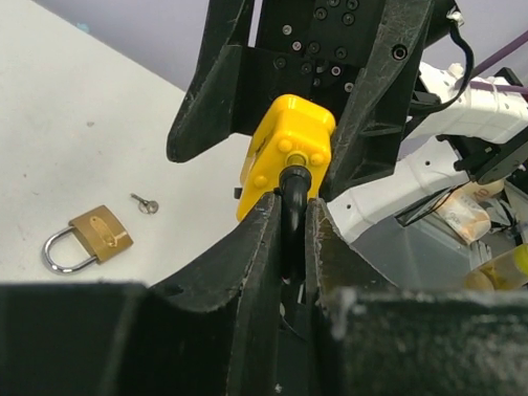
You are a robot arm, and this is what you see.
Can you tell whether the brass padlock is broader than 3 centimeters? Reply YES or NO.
YES

